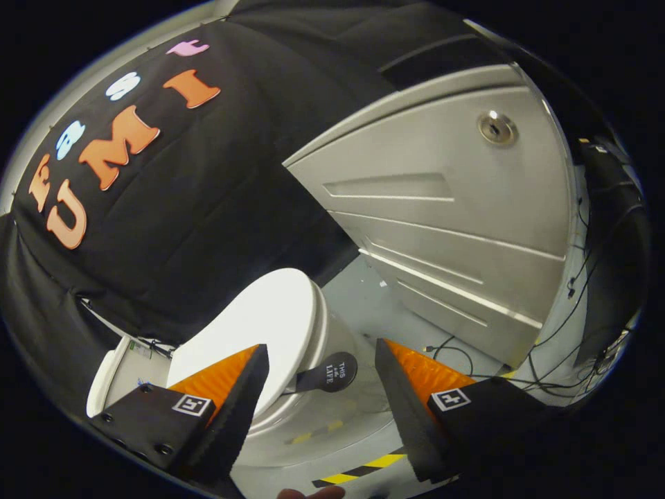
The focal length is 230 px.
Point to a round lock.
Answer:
(498,127)

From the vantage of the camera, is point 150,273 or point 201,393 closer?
point 201,393

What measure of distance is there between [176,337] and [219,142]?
697mm

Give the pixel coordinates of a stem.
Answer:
(330, 373)

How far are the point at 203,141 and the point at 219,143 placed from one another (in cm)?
4.7

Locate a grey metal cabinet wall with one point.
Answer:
[447, 207]

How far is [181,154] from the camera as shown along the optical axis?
1.455 ft

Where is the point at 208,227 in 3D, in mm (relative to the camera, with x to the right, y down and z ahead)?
(-326, -70, 536)

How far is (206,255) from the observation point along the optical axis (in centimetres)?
55.3

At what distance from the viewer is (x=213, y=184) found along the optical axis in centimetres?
51.0

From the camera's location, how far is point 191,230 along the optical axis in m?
0.52

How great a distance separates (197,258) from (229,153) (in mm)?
338

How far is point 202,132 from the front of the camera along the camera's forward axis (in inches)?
17.73

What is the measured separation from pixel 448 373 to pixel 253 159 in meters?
0.63

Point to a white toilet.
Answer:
(314, 409)

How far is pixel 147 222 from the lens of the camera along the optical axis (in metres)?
0.45

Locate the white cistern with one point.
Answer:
[110,381]

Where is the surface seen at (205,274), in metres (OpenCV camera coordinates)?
(-0.357, 0.077, 0.565)

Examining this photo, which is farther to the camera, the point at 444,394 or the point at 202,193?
the point at 202,193

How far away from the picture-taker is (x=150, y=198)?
437mm

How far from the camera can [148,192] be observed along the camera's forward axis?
42.8cm

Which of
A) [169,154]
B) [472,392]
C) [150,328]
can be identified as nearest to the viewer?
[472,392]
